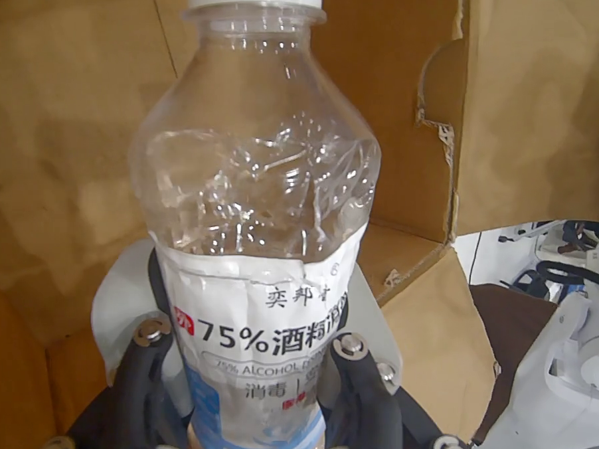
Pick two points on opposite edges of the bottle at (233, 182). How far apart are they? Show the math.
Physical size ≈ 6.0 cm
Endpoints: (130, 161), (370, 210)
Apparent size = √((370 − 130)² + (210 − 161)²) = 245 px
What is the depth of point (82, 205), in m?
0.229
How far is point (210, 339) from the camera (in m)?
0.083
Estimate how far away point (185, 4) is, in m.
0.223
